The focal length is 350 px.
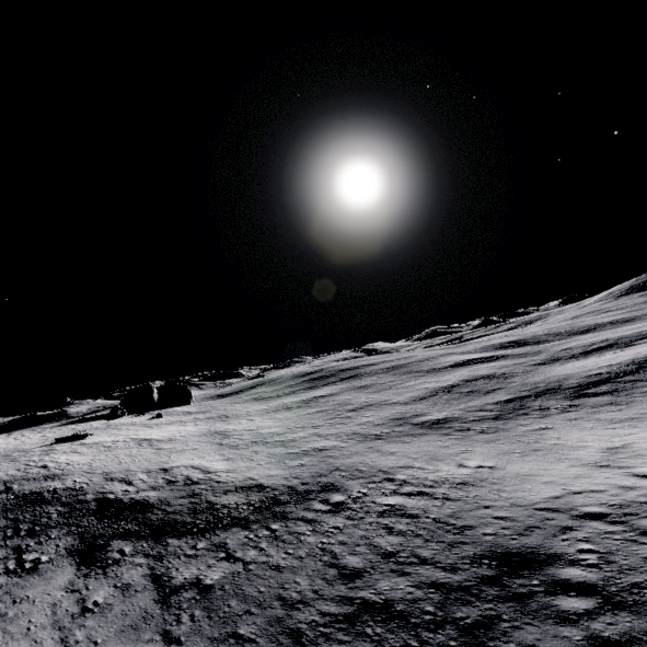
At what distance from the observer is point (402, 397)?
49.7m

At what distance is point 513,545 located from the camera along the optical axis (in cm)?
1439

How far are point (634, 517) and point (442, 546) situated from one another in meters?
7.51

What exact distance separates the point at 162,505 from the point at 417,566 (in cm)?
1861

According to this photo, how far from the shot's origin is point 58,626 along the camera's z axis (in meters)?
14.7

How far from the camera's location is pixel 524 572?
1290 centimetres

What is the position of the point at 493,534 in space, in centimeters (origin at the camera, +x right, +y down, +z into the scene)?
(724, 913, 1536)

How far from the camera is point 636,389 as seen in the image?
30.2m

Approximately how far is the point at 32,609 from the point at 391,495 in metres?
18.4

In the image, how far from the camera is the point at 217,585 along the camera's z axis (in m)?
15.8

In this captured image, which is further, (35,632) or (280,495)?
(280,495)

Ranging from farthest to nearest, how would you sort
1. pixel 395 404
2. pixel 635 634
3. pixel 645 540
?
1. pixel 395 404
2. pixel 645 540
3. pixel 635 634

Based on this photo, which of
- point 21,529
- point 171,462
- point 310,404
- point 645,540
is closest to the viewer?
point 645,540

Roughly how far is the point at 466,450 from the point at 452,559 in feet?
41.1

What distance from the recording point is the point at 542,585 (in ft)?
39.8

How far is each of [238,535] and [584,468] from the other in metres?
19.2

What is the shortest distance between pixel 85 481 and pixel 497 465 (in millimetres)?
31890

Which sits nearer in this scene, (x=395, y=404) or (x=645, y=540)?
(x=645, y=540)

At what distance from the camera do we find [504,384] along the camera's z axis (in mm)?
43959

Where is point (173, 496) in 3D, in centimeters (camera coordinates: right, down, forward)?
(-1123, 1301, 2591)

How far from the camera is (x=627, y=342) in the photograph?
1989 inches

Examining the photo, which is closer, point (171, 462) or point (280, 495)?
point (280, 495)

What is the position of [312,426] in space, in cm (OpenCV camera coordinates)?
(-143, 1280, 4304)
